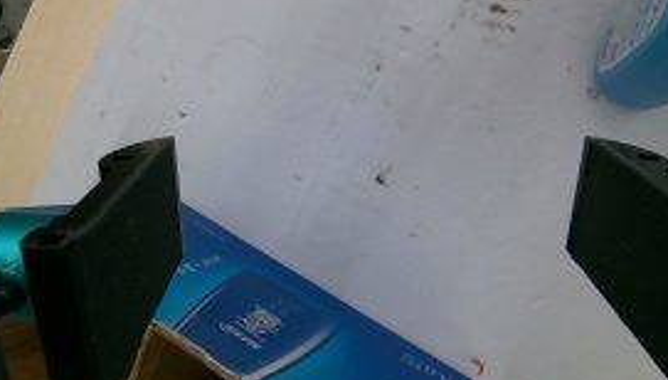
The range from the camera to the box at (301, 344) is 11 inches.
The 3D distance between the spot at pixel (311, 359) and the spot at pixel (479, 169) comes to 7 inches.
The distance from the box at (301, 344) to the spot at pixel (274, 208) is 5 inches.
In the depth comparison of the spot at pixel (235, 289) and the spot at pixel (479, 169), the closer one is the spot at pixel (235, 289).
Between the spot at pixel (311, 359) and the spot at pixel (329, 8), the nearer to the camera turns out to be the spot at pixel (311, 359).
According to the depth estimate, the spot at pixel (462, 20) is 14 inches from the camera.
